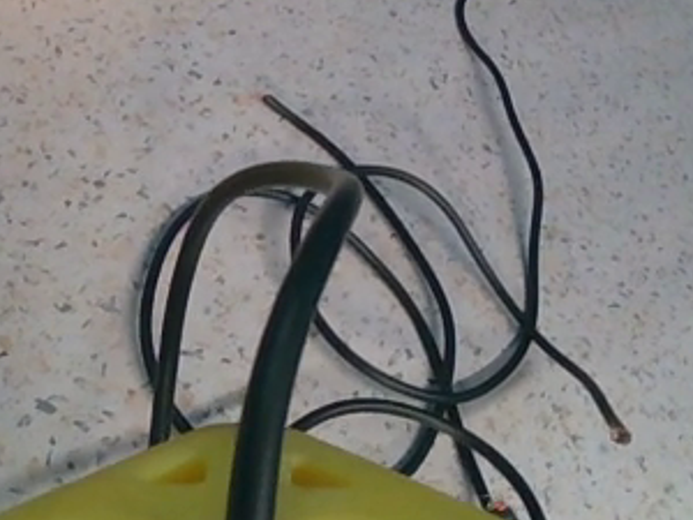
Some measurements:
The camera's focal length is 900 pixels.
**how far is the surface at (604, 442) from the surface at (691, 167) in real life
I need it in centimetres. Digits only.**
15.5

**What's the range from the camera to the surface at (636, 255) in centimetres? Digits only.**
33.6

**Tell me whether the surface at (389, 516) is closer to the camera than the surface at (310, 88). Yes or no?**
Yes

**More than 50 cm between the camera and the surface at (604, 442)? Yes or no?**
No

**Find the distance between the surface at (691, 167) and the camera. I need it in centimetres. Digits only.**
38.6

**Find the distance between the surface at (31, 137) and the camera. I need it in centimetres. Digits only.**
24.0

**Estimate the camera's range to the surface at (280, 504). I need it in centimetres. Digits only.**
7.6

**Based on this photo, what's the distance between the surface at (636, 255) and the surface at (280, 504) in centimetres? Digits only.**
28.2

